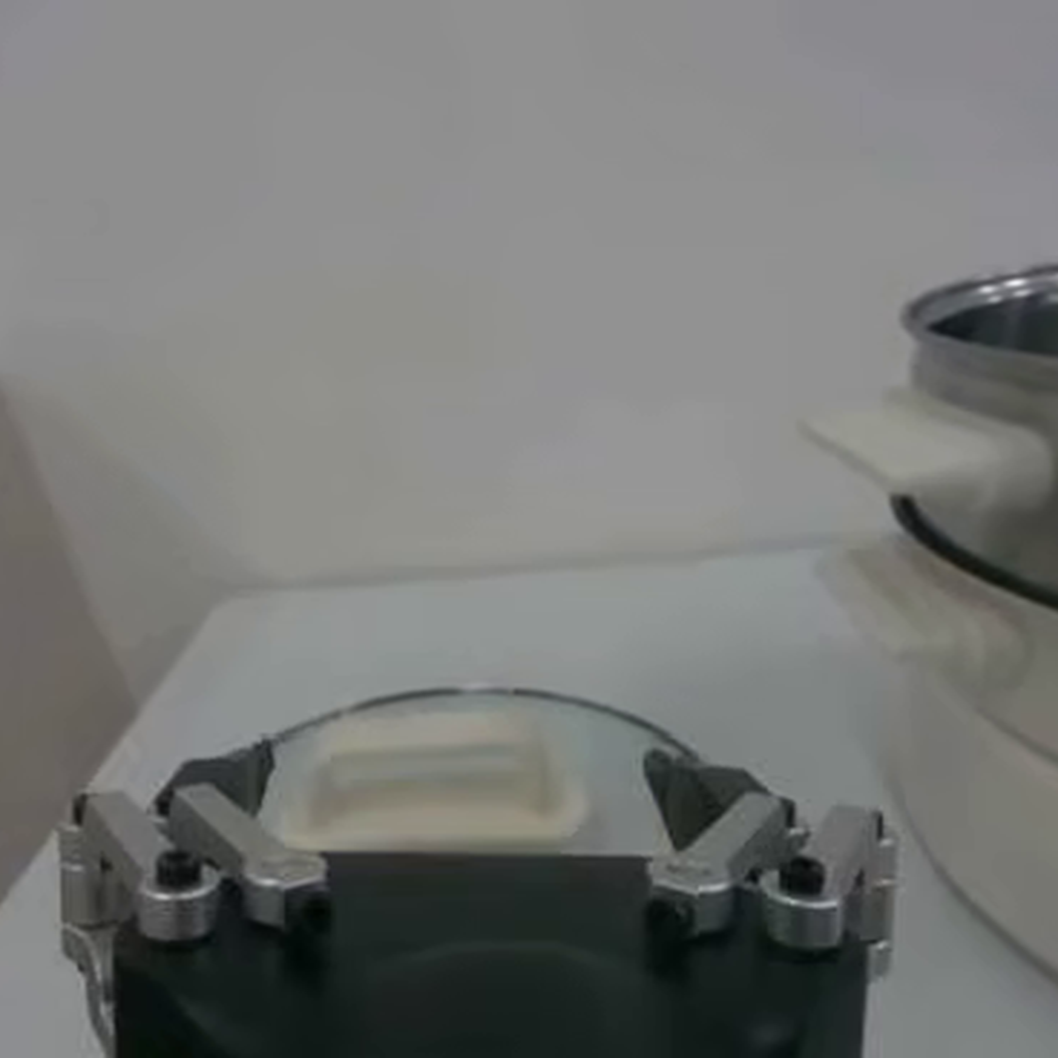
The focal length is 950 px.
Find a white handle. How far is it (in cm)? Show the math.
Location: (930, 449)
Opposite edges: (807, 420), (1050, 481)
Size in the image = sqrt((1050 - 807)^2 + (481 - 420)^2) = 251 px
Actual size ≈ 8.2 cm
Depth = focal length * actual size / size in the image = 950 * 8.2 / 251 = 31.0 cm
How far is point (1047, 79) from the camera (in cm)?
58.0
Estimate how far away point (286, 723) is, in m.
0.56
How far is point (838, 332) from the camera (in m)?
0.65
